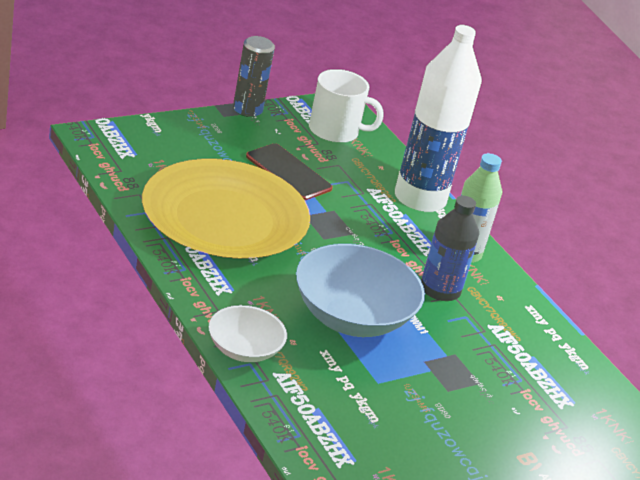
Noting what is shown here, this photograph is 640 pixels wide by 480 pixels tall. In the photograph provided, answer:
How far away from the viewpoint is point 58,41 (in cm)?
443.0

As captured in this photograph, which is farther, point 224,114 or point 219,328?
point 224,114

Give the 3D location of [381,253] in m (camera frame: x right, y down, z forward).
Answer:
(0.091, 0.020, 2.133)

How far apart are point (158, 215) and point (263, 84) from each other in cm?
38.8

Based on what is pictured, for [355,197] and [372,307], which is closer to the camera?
[372,307]

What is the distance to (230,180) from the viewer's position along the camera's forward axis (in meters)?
2.305

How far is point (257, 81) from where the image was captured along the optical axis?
2.447 meters

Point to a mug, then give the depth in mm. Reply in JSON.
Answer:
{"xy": [341, 106], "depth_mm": 2438}

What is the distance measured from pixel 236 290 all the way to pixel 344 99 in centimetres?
48.5

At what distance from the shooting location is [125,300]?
3.482 metres

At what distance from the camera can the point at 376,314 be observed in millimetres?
2103

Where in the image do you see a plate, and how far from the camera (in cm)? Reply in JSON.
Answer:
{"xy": [226, 208], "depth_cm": 225.1}

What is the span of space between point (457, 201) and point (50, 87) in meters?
2.361

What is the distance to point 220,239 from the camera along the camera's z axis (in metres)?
2.182

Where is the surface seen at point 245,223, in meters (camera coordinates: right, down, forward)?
(-0.115, -0.025, 2.227)

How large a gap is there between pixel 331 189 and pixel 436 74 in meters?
0.265

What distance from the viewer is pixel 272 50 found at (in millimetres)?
2427

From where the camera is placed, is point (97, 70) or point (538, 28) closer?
point (97, 70)

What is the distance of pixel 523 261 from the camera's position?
3.928 m
